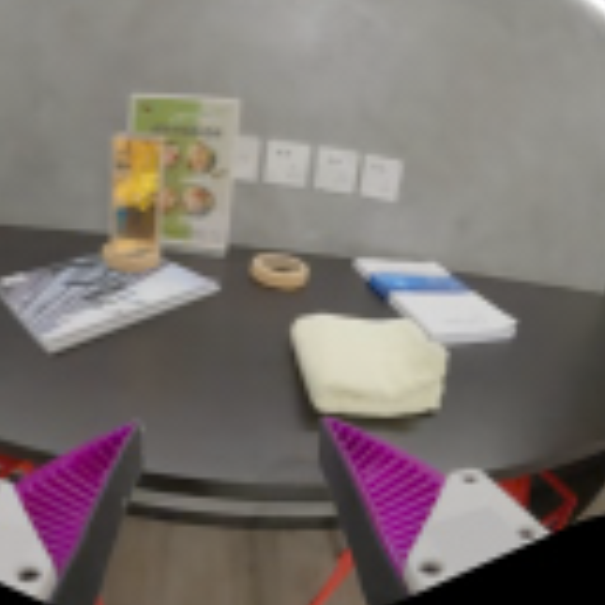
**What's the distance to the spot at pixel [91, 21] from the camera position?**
60.2 cm

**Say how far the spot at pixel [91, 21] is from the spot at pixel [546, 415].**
106.0 cm

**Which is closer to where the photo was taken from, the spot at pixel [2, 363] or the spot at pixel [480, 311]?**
the spot at pixel [2, 363]

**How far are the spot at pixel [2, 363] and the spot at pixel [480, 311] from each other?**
75.8 cm

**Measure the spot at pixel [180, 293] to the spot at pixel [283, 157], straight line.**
37.3 cm

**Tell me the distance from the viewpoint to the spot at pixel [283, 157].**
79.8 cm

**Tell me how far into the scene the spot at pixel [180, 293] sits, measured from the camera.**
60.4 cm

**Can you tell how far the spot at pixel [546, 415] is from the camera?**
48.5 cm

